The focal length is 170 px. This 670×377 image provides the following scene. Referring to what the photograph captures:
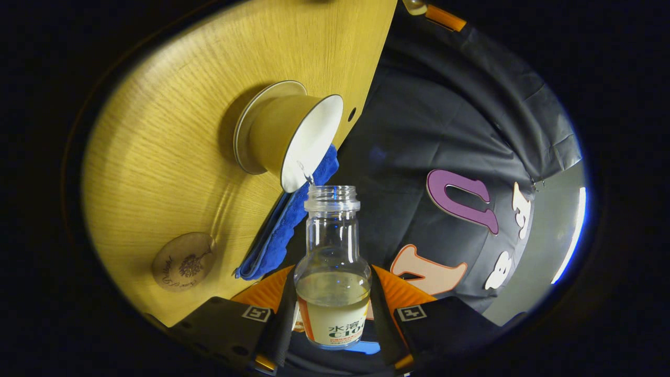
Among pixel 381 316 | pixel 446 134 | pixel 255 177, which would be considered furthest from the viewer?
pixel 446 134

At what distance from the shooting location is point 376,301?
0.272 ft

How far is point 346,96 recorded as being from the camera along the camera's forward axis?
0.354m

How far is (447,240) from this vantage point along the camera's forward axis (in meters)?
0.465

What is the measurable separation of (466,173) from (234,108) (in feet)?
2.381

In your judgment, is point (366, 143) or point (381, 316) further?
point (366, 143)

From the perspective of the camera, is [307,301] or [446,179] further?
[446,179]

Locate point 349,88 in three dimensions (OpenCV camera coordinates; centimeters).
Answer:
(3.4, -29.3, 34.3)

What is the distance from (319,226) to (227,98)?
13.5 centimetres

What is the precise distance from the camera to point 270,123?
4.32 inches

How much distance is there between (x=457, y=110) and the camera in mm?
445

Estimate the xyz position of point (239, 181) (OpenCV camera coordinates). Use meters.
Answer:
(-0.114, -0.015, 0.174)

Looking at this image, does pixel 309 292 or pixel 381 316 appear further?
pixel 309 292

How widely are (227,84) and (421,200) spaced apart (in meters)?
0.598

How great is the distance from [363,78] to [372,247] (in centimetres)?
58.3

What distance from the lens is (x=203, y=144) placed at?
0.098 metres

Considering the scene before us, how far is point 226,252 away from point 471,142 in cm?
85.5

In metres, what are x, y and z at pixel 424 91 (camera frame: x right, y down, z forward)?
(0.344, -0.448, 0.475)

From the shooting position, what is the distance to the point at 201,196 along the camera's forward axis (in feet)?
0.400

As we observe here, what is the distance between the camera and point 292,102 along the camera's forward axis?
0.355 feet

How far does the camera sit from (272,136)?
11.0cm

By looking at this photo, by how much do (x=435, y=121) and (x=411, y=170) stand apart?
9.33 inches

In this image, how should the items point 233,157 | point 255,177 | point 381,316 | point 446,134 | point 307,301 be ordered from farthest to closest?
point 446,134 → point 255,177 → point 233,157 → point 307,301 → point 381,316
